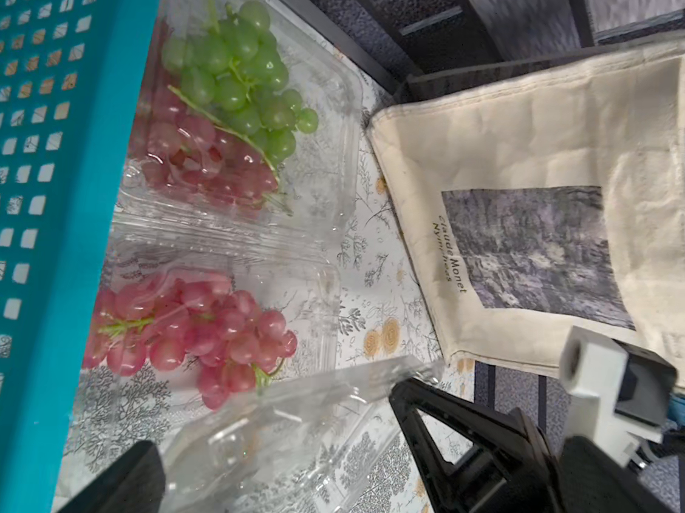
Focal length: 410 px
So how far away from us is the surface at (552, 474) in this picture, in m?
about 0.221m
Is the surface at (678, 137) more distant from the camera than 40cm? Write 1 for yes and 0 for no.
0
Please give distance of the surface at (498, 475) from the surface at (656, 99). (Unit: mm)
about 262mm
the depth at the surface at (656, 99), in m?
about 0.278m
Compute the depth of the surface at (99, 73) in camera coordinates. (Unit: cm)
about 13.9cm
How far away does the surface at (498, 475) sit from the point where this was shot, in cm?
about 22.8cm
